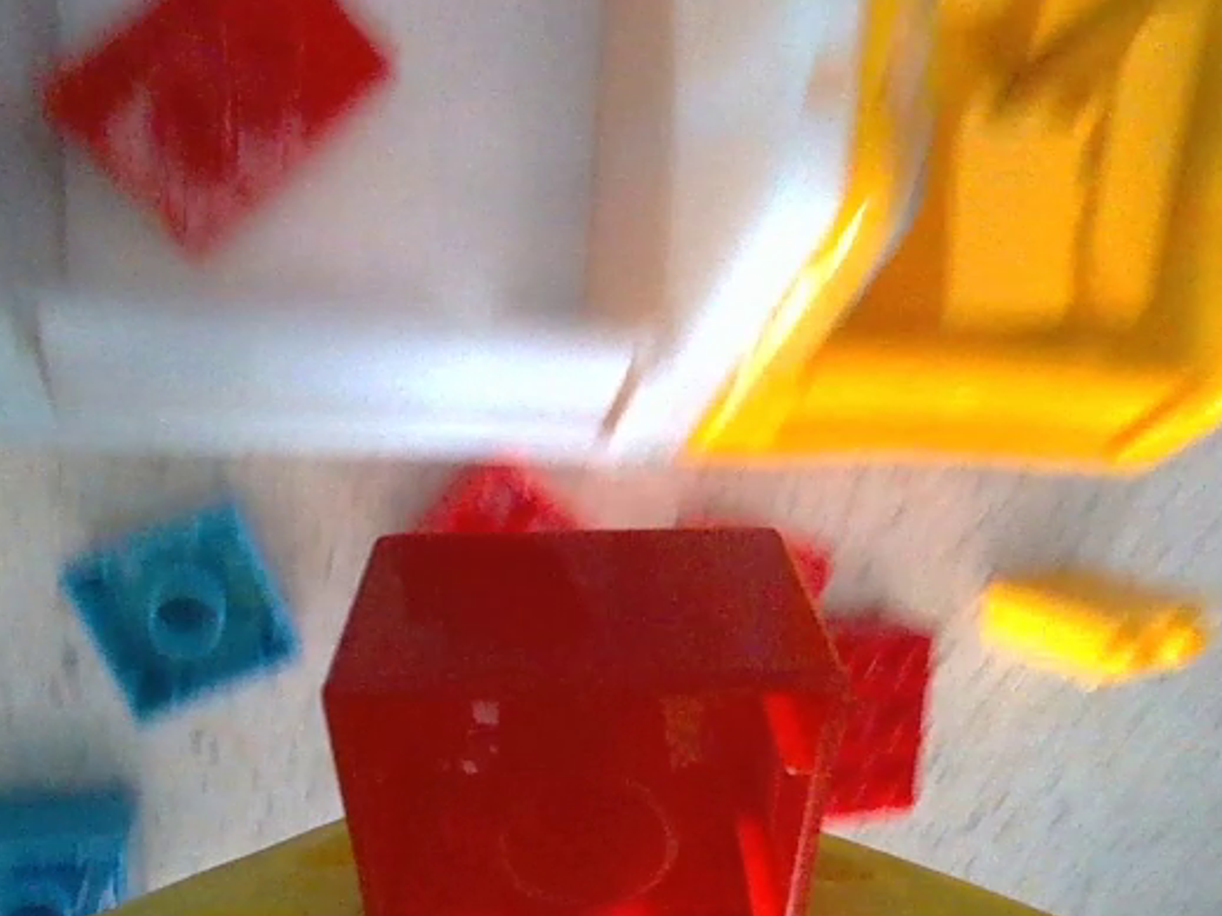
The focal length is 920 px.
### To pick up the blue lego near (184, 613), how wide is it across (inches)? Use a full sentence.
A gripper closing on the blue lego near (184, 613) needs an opening of about 1.2 in.

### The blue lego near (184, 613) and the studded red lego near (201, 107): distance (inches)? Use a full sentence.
Between the blue lego near (184, 613) and the studded red lego near (201, 107), the distance is 3.4 in.

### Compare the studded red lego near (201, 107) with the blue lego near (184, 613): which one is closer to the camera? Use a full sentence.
The nearer to the camera, of the studded red lego near (201, 107) and the blue lego near (184, 613), is the studded red lego.

